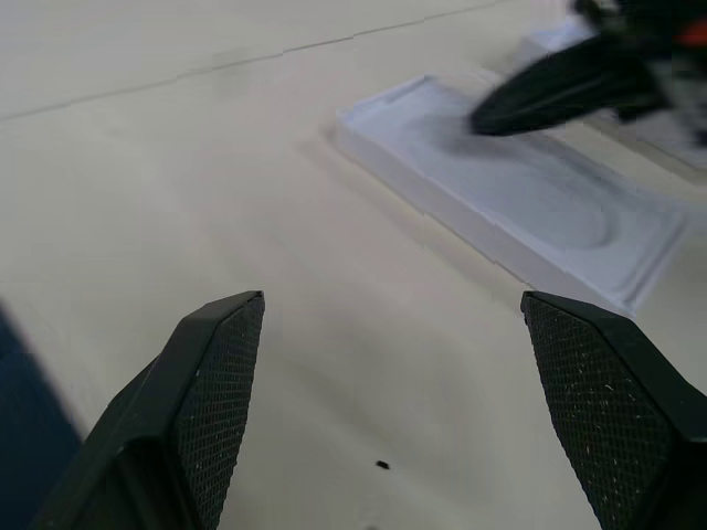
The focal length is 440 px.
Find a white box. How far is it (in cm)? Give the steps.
Position in the image: (381, 139)
Edge pixels: (356, 104), (659, 275)
Apparent size = √((659 − 356)² + (275 − 104)²) = 348 px
Physical size ≈ 18.7 cm
Distance from the camera = focal length × physical size ÷ apparent size = 440 × 18.7 ÷ 348 = 23.6 cm
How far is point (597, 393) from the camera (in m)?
0.072
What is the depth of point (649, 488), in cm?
6.0
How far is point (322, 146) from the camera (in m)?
0.247
